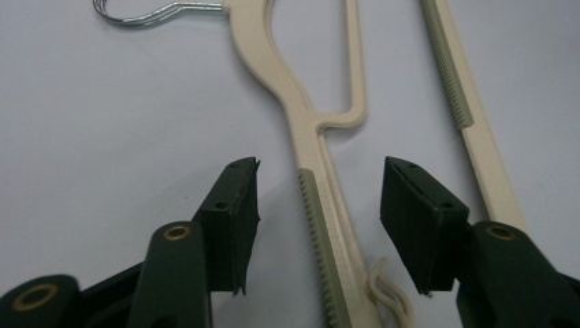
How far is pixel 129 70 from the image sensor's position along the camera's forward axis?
153mm

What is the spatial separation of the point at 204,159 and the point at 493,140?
13.4cm

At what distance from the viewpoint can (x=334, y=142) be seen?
5.41 inches

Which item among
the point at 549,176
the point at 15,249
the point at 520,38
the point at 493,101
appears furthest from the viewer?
the point at 520,38

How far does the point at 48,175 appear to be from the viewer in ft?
0.407

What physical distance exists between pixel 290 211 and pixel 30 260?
9.8 centimetres

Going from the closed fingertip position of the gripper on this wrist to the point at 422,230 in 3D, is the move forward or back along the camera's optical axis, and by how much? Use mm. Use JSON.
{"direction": "back", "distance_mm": 39}

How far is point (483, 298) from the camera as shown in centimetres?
6.0

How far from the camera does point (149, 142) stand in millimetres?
133

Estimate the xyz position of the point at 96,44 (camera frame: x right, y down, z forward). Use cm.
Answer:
(-10.7, -6.6, 16.2)

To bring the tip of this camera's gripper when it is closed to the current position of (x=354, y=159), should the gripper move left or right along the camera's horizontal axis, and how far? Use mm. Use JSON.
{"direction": "right", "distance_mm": 19}

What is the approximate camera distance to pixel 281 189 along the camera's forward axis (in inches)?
4.91

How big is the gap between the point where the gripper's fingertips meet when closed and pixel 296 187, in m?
0.014

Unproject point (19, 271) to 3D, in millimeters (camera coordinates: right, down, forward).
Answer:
(-98, 39, 106)

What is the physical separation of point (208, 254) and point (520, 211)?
0.422 feet

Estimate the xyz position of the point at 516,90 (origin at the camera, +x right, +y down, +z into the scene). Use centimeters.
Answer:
(12.1, -3.9, 15.7)

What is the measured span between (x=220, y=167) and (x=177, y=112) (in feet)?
0.124

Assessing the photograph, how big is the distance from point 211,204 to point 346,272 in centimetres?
6.0

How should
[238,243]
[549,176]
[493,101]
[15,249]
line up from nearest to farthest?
[238,243] < [15,249] < [549,176] < [493,101]

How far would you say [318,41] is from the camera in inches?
6.65

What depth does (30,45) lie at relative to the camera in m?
0.159

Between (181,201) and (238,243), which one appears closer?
(238,243)

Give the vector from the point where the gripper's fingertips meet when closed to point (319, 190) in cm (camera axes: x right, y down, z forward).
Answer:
(0.2, 0.4, 1.0)

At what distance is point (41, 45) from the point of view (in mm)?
159

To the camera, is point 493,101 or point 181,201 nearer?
point 181,201

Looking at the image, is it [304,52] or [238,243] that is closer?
[238,243]

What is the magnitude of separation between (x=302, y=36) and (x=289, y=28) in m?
0.010
